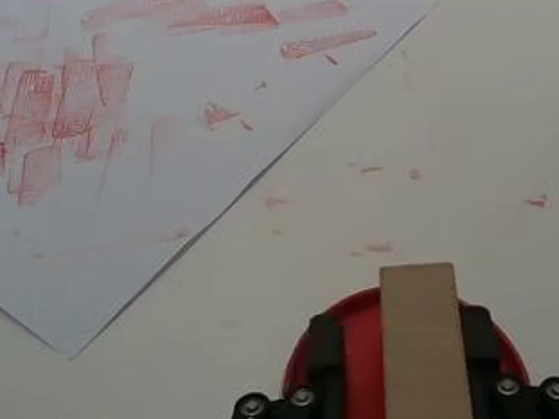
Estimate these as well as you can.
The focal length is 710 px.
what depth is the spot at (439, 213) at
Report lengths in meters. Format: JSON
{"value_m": 0.230}
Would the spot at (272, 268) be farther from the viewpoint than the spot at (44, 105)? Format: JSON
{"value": false}
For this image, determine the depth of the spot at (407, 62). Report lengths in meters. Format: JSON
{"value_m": 0.281}
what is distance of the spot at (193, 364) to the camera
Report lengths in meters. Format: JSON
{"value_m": 0.199}
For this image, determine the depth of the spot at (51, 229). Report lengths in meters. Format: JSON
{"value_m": 0.230}
